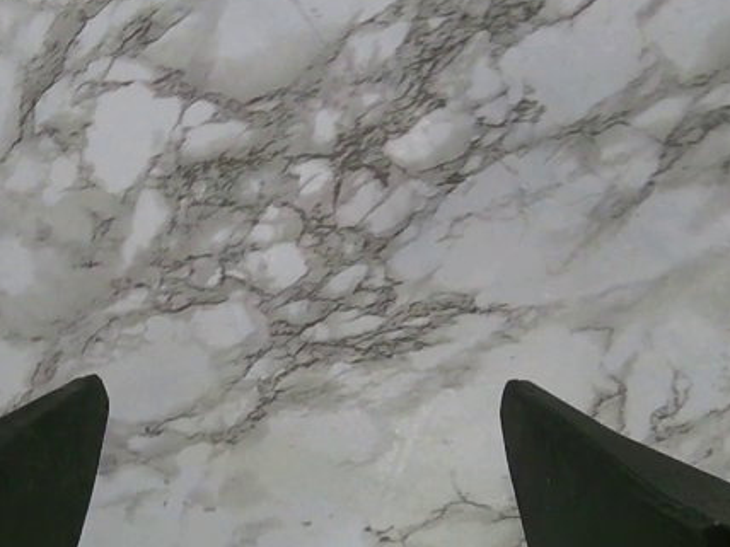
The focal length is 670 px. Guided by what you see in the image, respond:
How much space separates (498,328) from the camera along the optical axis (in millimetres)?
316

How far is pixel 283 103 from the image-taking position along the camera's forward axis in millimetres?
310

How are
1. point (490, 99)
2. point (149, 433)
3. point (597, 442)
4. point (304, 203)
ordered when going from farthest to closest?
1. point (149, 433)
2. point (304, 203)
3. point (490, 99)
4. point (597, 442)

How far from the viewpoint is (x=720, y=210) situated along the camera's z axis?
29.2 centimetres

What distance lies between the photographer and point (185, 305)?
0.336m

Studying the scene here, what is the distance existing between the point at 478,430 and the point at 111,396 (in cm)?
19.4

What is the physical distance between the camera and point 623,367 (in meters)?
0.311

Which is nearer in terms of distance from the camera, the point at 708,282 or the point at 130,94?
the point at 708,282

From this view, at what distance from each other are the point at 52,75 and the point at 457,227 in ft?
0.688

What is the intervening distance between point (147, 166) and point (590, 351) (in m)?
0.229

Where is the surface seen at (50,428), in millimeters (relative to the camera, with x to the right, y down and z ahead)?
(-57, 28, 116)

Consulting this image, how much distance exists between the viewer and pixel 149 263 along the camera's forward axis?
334 mm

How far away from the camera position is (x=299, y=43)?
30.4 centimetres

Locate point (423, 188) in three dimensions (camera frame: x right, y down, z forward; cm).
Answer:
(2.6, -3.9, 30.8)

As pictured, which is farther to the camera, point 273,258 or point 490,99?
point 273,258

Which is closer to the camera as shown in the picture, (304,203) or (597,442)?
(597,442)

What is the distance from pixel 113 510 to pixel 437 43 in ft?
0.986

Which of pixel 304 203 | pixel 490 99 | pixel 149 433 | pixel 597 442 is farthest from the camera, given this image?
pixel 149 433

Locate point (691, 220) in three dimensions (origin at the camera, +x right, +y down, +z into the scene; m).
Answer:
(0.140, -0.023, 0.295)

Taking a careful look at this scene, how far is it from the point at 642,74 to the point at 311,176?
14.8 cm

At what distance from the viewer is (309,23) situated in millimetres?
301

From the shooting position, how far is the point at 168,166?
0.323 m
